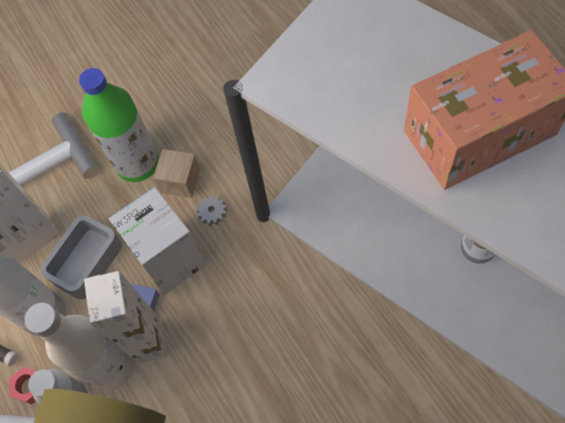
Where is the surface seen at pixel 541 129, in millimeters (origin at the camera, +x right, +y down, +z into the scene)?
(225, -72, 607)

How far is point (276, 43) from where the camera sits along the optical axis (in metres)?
0.706

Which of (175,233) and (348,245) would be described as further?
(348,245)

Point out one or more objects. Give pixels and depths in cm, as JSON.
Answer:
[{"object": "bottle", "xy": [79, 347], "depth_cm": 74.1}, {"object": "hammer", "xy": [60, 153], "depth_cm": 100.5}, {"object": "box", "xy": [486, 108], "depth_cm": 57.0}, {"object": "gear", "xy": [209, 206], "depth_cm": 96.5}]

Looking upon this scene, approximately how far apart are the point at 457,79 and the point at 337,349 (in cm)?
41.8

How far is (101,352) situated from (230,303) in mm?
198

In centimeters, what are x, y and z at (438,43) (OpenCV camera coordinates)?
(15.4, -16.6, 69.1)

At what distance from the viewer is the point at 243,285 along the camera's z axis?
3.038 ft

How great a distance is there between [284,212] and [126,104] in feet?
0.832

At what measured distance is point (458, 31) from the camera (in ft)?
2.283

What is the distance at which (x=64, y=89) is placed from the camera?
108.1cm

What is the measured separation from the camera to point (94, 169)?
997 mm

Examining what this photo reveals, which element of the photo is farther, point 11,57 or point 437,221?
point 11,57

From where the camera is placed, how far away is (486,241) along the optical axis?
602mm

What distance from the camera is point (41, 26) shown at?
113.7cm

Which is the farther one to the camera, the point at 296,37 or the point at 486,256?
the point at 486,256

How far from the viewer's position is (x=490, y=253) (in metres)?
0.873

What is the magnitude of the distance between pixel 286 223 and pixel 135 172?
0.735 ft
